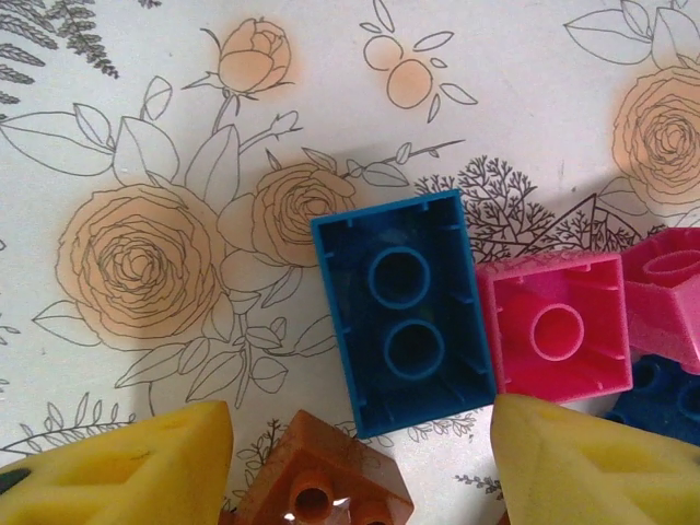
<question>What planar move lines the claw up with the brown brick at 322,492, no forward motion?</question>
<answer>9 millimetres to the left / 14 millimetres down.</answer>
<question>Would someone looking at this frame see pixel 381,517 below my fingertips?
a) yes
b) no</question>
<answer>a</answer>
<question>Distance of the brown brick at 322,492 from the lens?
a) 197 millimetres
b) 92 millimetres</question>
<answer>b</answer>
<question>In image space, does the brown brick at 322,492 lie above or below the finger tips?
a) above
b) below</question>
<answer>b</answer>
